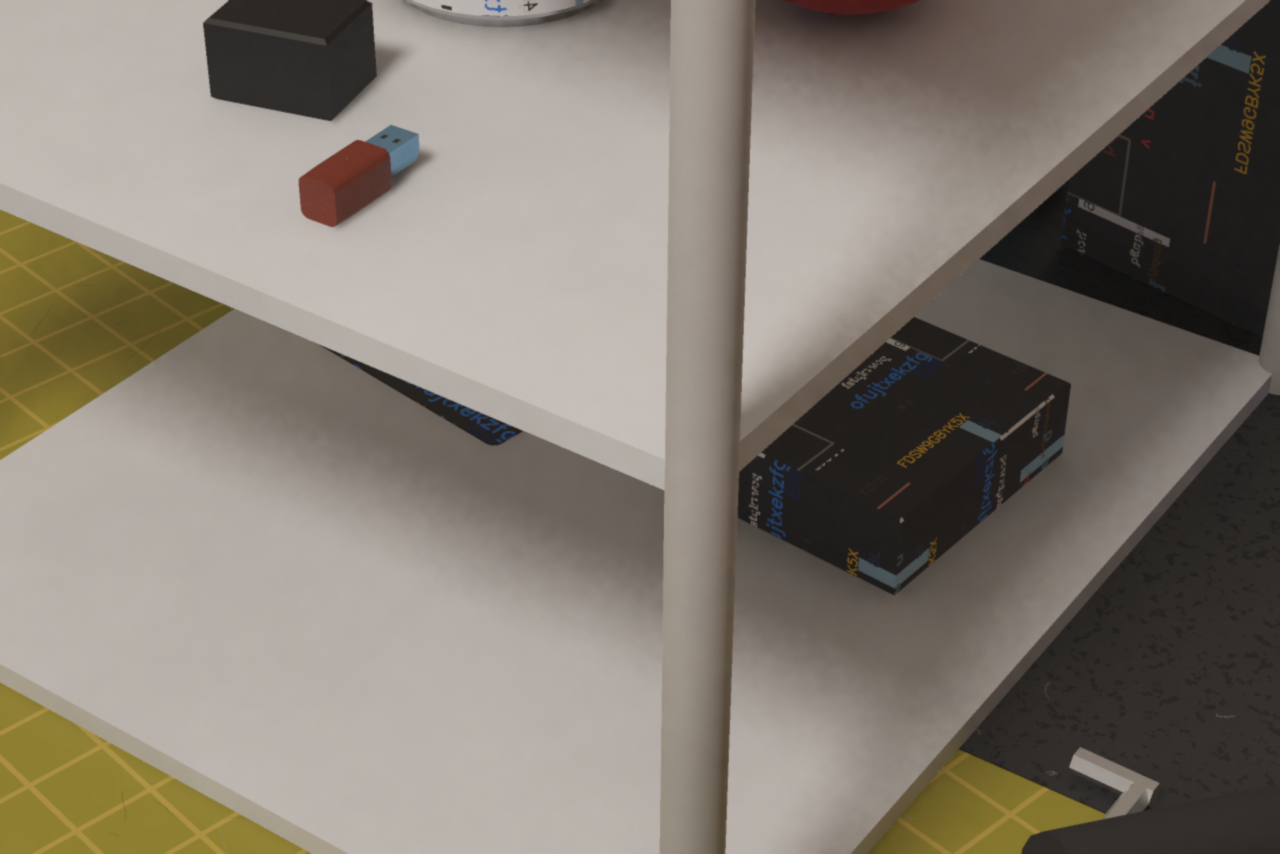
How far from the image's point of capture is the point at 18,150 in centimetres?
57.9

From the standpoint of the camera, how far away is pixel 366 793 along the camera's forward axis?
636mm

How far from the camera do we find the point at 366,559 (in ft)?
2.343

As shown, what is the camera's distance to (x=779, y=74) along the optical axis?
61.2 cm

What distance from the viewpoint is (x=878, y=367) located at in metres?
0.747

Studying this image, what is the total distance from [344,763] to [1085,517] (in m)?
0.233

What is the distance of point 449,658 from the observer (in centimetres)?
67.9

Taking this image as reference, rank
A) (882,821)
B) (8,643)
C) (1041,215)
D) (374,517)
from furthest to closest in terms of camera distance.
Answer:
(1041,215) > (374,517) > (8,643) > (882,821)

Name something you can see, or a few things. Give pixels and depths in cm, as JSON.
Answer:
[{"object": "plug", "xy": [356, 175], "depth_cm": 55.0}]

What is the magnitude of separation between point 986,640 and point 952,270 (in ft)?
0.560

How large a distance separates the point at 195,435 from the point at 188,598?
0.260 ft

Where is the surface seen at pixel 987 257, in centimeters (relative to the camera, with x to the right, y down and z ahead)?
(12.1, -5.9, 86.5)

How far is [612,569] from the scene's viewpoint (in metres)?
0.711

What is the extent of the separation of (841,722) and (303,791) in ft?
0.467

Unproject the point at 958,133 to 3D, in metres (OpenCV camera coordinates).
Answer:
(0.075, -0.070, 0.588)

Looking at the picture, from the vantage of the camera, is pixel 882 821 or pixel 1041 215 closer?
pixel 882 821

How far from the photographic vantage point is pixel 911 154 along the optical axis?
0.580m

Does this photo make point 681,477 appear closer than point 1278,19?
Yes
